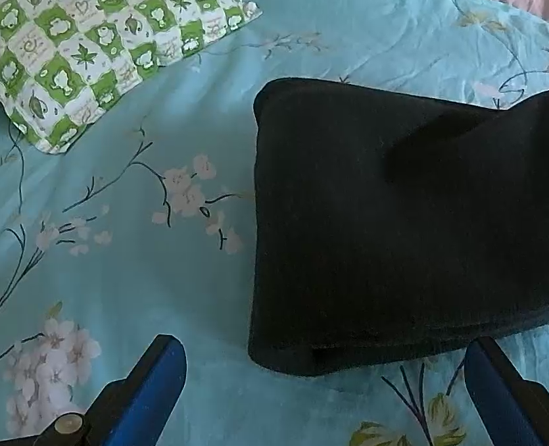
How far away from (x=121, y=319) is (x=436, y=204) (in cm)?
16.3

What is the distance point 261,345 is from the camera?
14.1 cm

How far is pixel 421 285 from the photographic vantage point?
0.140 m

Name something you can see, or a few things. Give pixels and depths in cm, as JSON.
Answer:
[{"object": "bed", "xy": [37, 248], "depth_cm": 23.9}, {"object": "pants", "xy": [438, 222], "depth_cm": 15.6}, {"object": "green checked pillow", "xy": [96, 31], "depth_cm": 36.0}]

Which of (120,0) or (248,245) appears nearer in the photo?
(248,245)

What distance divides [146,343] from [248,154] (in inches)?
6.19

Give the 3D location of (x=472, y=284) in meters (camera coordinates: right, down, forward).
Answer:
(0.075, 0.023, 0.140)

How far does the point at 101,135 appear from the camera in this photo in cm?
33.5

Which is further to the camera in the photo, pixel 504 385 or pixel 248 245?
pixel 248 245

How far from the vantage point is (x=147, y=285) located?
212 mm

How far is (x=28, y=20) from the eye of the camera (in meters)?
0.319

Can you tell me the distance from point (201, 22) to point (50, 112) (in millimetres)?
214

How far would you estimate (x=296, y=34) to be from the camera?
449mm

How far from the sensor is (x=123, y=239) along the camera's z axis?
24.0 cm

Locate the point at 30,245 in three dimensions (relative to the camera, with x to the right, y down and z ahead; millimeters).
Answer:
(-168, 14, 242)

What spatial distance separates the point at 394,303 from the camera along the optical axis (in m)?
0.137

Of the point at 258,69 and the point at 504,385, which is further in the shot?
the point at 258,69

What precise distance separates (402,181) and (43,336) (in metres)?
0.201
